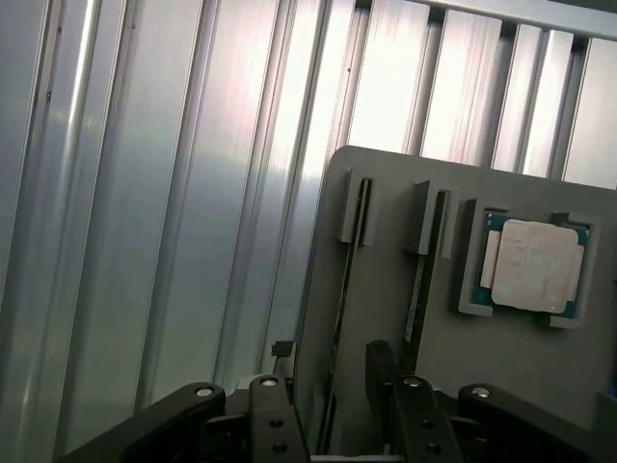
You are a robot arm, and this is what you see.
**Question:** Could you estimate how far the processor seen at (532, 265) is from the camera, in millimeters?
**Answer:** The camera is 184 millimeters from the processor seen at (532, 265).

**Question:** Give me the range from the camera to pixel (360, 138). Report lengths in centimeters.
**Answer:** Its depth is about 20.1 centimeters.

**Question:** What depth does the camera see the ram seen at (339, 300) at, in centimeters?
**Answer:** Roughly 19.5 centimeters.

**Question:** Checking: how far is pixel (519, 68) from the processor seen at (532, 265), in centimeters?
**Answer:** Estimated: 10.7 centimeters.

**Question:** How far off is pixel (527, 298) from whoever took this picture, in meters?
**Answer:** Approximately 0.185 meters.

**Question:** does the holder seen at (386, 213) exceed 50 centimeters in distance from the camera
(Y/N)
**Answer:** N.

